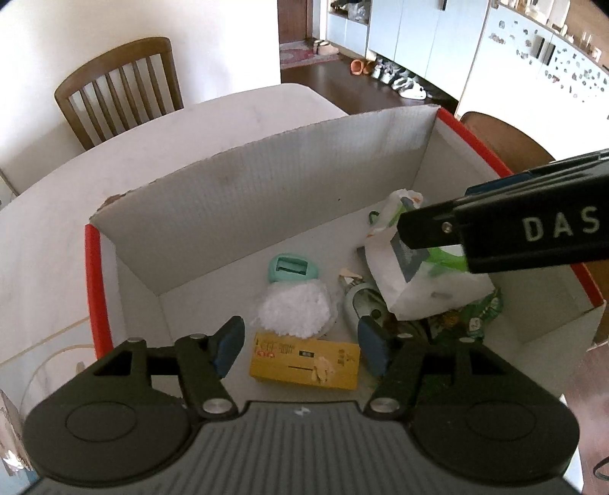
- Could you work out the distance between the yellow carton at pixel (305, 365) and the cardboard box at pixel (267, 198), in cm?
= 11.8
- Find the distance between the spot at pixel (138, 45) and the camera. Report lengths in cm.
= 63.1
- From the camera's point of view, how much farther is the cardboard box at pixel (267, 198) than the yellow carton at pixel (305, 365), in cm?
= 3.4
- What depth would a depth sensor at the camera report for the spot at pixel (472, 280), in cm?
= 15.0
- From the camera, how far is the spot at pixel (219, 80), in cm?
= 96.5
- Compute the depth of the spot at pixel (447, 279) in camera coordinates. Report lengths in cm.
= 15.0
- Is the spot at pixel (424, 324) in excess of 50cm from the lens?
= No
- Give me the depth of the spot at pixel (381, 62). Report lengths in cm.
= 187.8
